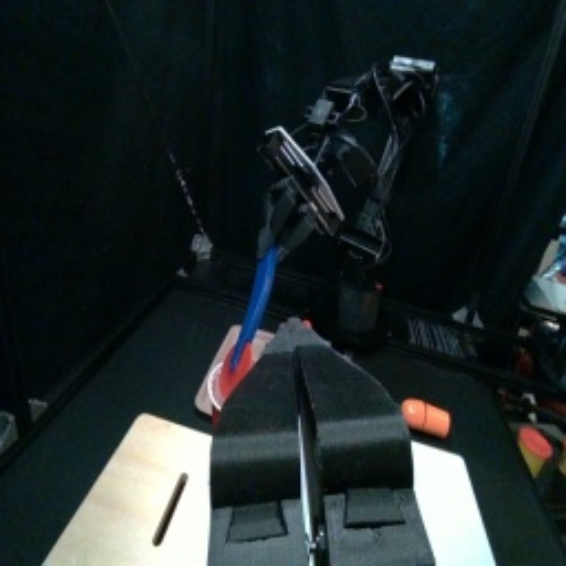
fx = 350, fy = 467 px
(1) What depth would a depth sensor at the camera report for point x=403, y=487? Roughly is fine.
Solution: 7 cm
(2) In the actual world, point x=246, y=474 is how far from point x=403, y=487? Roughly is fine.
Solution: 3 cm
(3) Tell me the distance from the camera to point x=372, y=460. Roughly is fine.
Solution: 7 cm
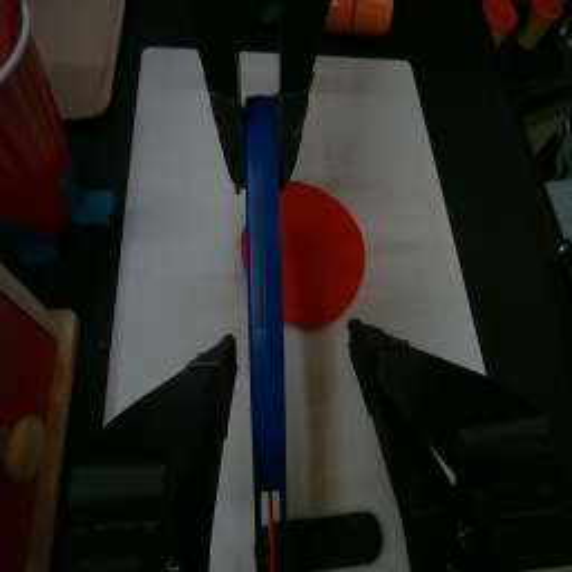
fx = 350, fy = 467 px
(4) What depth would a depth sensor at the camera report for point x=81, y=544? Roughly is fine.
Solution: 7 cm
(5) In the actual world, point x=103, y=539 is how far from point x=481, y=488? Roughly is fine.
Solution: 8 cm
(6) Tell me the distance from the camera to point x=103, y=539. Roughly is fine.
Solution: 7 cm
